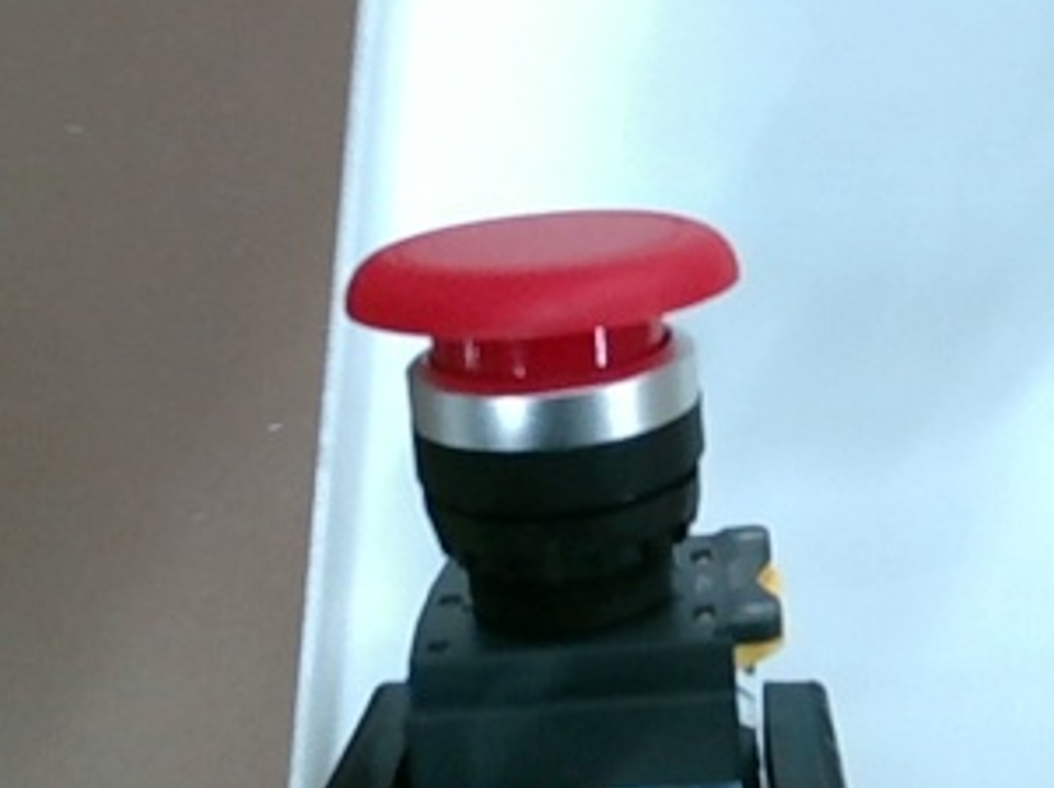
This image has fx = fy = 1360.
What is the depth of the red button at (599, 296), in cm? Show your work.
Real size ≈ 3.9 cm
Edge pixels: (359, 320), (732, 283)
Size in the image = sqrt((732 - 359)^2 + (320 - 283)^2) = 375 px
Distance = focal length * real size / size in the image = 1360 * 3.9 / 375 = 14.1 cm
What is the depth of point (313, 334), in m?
0.37
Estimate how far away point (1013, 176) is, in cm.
32.9
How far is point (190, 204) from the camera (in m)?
0.36
